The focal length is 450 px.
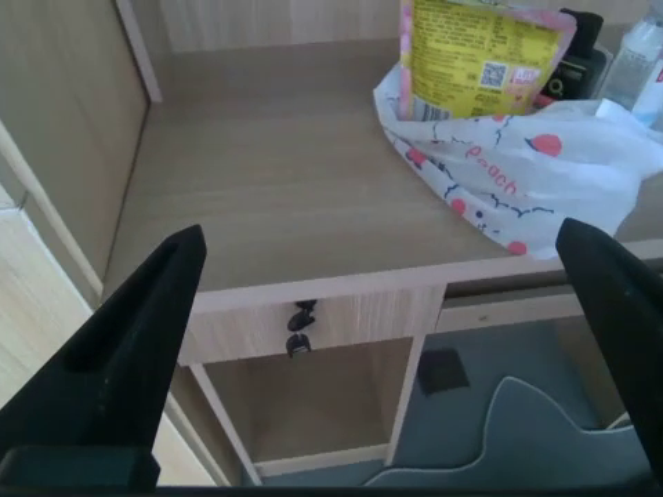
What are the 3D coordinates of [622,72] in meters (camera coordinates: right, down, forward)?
(0.253, -0.153, 0.393)

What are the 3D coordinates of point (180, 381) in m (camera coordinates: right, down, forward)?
(-0.187, 0.166, 0.560)

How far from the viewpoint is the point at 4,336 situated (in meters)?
0.384

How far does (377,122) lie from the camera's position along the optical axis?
1.784ft

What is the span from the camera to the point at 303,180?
18.80 inches

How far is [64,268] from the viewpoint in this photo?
34.2 centimetres

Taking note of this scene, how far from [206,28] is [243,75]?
9.8 centimetres

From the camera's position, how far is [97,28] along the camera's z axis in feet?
1.431

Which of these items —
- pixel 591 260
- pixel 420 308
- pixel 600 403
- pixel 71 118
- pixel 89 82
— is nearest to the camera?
pixel 591 260

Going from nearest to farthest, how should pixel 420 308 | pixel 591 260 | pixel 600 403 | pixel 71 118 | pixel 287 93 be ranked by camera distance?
pixel 591 260 < pixel 71 118 < pixel 420 308 < pixel 287 93 < pixel 600 403

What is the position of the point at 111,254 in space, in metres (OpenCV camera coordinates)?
(-0.199, 0.006, 0.411)

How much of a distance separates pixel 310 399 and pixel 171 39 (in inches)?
26.20

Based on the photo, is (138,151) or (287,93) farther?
(287,93)

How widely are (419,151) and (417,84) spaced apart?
78 mm

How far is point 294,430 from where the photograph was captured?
2.791 ft

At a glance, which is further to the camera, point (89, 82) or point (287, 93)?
point (287, 93)

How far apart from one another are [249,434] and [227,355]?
14.86 inches

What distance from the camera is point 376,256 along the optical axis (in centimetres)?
40.9

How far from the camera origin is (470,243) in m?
0.418

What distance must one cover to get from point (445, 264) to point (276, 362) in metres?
0.619

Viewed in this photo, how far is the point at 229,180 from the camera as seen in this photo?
477 millimetres

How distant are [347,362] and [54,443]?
0.893 m

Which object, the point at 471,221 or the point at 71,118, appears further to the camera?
the point at 471,221
